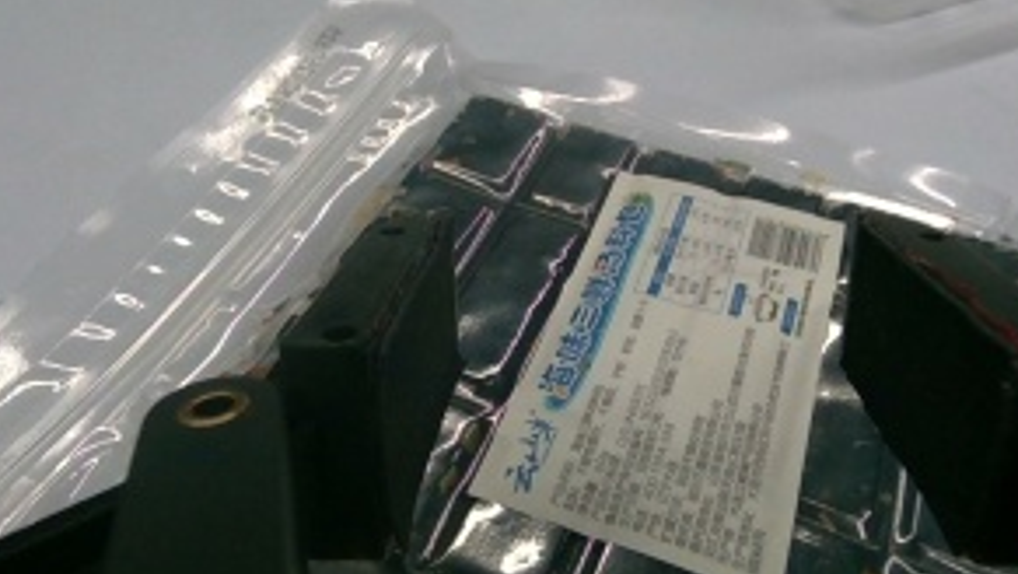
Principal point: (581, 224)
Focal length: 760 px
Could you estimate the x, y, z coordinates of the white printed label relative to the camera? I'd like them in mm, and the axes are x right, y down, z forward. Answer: (22, 27, 171)
